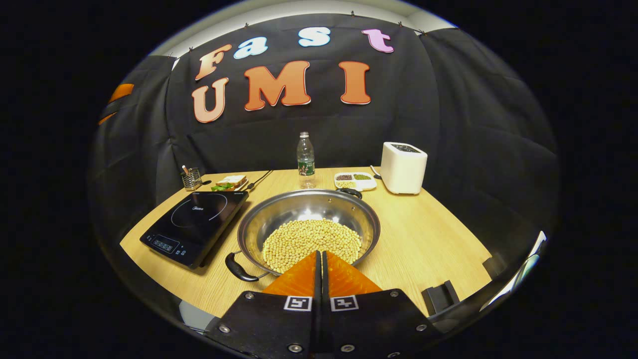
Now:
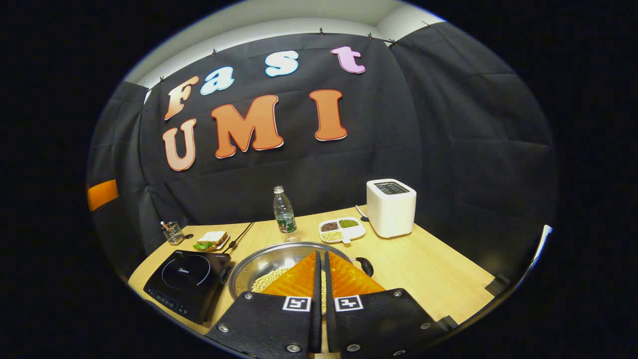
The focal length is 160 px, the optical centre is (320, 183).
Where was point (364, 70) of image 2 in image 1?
[392, 51]
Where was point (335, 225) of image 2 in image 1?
[349, 177]
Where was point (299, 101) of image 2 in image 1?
[329, 69]
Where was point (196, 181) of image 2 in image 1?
[221, 132]
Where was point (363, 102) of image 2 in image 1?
[389, 76]
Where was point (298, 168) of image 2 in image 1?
[322, 125]
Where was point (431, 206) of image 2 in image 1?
[440, 178]
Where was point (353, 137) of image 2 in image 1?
[376, 104]
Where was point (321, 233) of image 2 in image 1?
[336, 181]
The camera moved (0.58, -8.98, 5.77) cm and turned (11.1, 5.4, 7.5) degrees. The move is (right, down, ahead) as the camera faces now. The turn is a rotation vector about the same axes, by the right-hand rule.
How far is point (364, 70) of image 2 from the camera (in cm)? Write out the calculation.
Same point in image 1: (392, 51)
Lens distortion: too large to triangulate
Depth ≈ 65.0 cm
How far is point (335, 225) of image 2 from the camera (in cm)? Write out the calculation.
Same point in image 1: (349, 177)
Lens distortion: too large to triangulate
Depth ≈ 55.0 cm
